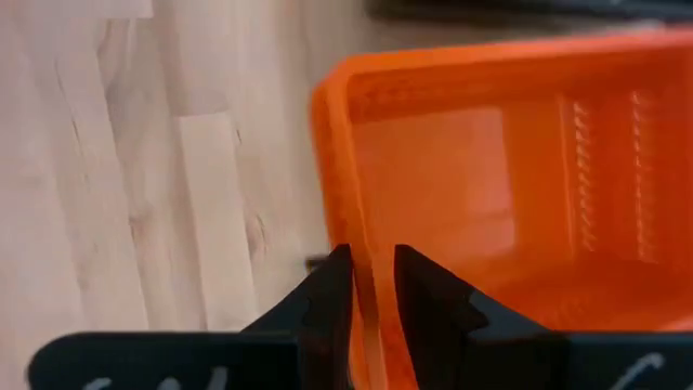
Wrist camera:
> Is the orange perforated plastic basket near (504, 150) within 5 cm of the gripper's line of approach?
Nope.
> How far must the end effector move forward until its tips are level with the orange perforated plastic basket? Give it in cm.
About 8.4 cm, forward only.
